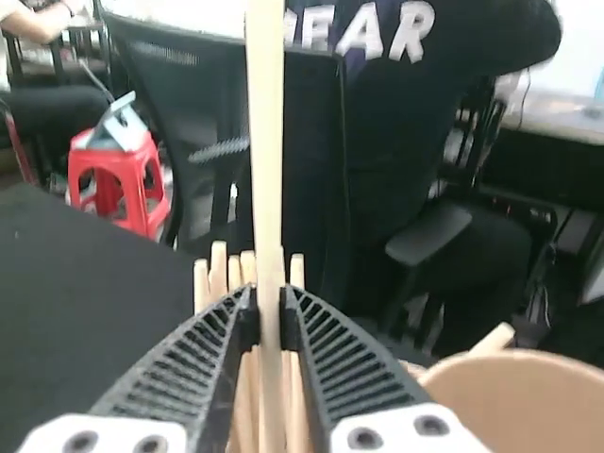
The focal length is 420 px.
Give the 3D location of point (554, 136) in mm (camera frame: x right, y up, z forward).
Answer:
(741, 281, 1323)

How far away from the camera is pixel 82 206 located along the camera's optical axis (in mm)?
1683

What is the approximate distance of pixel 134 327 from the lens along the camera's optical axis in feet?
1.205

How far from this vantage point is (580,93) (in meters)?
1.593

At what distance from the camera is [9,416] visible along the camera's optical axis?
28.9 centimetres

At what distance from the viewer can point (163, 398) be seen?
8.3 centimetres

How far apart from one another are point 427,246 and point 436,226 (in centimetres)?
6.2

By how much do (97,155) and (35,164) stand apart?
0.451m

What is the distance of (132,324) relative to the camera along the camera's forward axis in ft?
1.212

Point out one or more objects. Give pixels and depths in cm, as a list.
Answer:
- chair [444,237]: 62.8 cm
- red stool [118,174]: 149.8 cm

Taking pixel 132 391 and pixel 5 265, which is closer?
pixel 132 391

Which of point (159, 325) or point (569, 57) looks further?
point (569, 57)

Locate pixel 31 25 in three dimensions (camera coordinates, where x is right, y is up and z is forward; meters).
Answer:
(-1.047, 0.746, 1.563)

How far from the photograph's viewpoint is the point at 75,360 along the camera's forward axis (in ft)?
1.096

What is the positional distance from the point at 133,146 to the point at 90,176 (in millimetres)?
283

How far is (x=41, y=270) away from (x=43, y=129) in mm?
1489

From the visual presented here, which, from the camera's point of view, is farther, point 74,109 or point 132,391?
point 74,109

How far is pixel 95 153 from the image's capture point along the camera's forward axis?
1.496 meters
